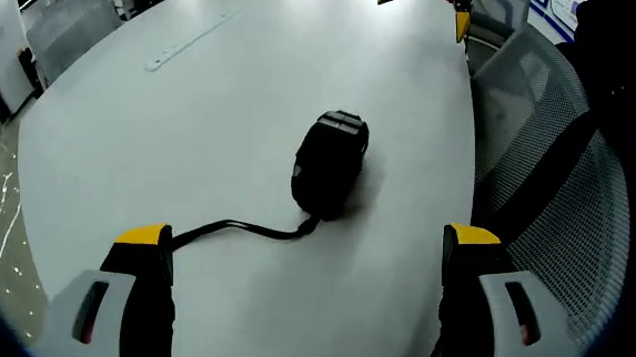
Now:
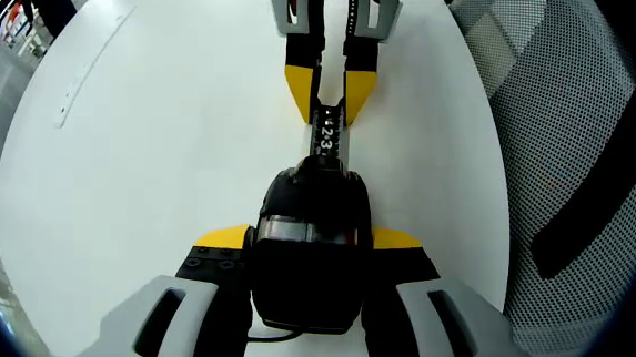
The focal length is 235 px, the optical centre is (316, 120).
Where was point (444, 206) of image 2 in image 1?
[421, 195]
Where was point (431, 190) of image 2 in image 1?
[414, 181]
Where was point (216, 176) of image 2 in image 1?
[280, 133]
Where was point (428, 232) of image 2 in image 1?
[405, 206]
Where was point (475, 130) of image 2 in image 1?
[459, 158]
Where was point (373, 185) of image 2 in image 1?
[377, 166]
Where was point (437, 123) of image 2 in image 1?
[431, 145]
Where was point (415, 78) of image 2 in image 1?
[426, 116]
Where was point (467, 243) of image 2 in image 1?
[433, 226]
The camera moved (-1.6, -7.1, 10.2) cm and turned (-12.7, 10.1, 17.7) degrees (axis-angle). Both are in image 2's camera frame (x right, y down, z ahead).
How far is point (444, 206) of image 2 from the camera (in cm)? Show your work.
In image 1: (421, 195)
Lens distortion: too large to triangulate
Depth by eye: about 15.4 cm
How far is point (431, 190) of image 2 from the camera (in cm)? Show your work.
In image 1: (414, 181)
Lens distortion: too large to triangulate
Depth by eye: about 16.2 cm
